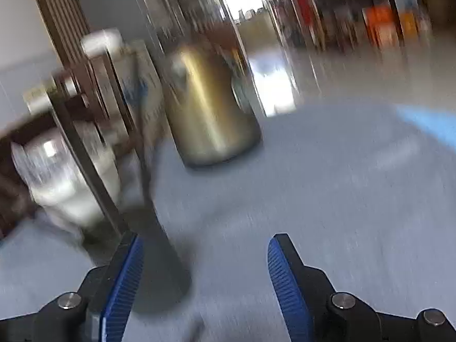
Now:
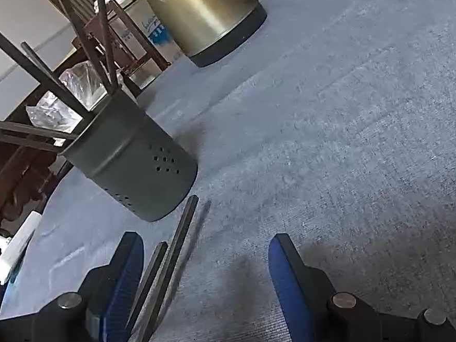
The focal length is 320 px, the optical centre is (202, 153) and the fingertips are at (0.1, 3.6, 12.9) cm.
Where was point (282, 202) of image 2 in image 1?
[272, 337]
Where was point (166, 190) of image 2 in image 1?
[157, 289]
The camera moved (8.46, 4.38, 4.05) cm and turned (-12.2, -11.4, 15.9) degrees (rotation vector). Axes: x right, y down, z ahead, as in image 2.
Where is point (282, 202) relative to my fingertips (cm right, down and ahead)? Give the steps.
Match in image 1: (272, 337)
Lens distortion: too large to triangulate
Depth ≈ 18.3 cm
Right of the camera ≈ 4.7 cm
Down from the camera ≈ 2.9 cm
From the fingertips = (right, down, depth) - fingertips = (4.7, 2.9, 18.3) - (0.1, 3.6, 12.9) = (4.6, -0.7, 5.4) cm
Between the fingers? no
